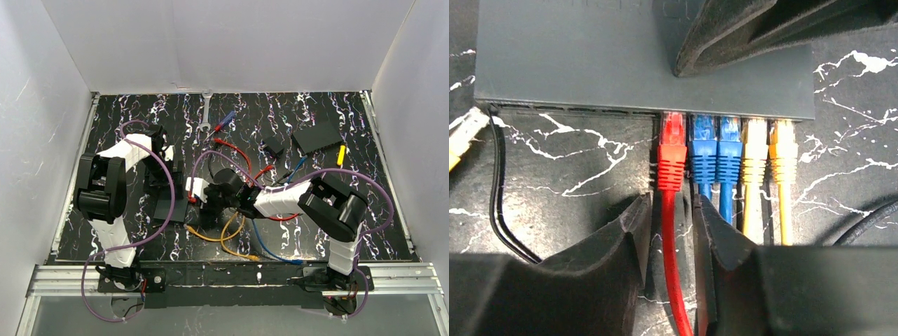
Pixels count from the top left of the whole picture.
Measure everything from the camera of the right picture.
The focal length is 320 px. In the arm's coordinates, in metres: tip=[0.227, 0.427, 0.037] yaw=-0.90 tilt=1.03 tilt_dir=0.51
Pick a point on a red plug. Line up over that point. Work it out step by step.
Red plug: pixel (671, 157)
Spot straight below the gripper: (669, 201)
Error right in the picture ≈ 0.000 m
Error up in the picture ≈ 0.021 m
Picture right, in the arm's axes = (cos(yaw), sin(yaw)) = (cos(-0.90), sin(-0.90)) = (0.622, -0.783)
Picture up, in the arm's axes = (-sin(yaw), cos(yaw)) = (0.783, 0.622)
Move = error right × picture right + error up × picture up = 0.000 × (0.622, -0.783) + 0.021 × (0.783, 0.622) = (0.016, 0.013) m
Target = tip + move = (0.227, 0.427) + (0.016, 0.013) = (0.243, 0.440) m
Distance to move = √(0.016² + 0.013²) = 0.021 m
Already lined up (within 0.02 m)? 0.021 ≥ 0.02, so no
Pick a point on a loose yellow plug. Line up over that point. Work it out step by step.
Loose yellow plug: pixel (458, 136)
Spot straight below the gripper: (669, 201)
Error right in the picture ≈ -0.093 m
Error up in the picture ≈ 0.029 m
Picture right, in the arm's axes = (cos(yaw), sin(yaw)) = (cos(-0.90), sin(-0.90)) = (0.622, -0.783)
Picture up, in the arm's axes = (-sin(yaw), cos(yaw)) = (0.783, 0.622)
Move = error right × picture right + error up × picture up = -0.093 × (0.622, -0.783) + 0.029 × (0.783, 0.622) = (-0.035, 0.091) m
Target = tip + move = (0.227, 0.427) + (-0.035, 0.091) = (0.192, 0.518) m
Distance to move = √((-0.035)² + 0.091²) = 0.097 m
Already lined up (within 0.02 m)? 0.097 ≥ 0.02, so no
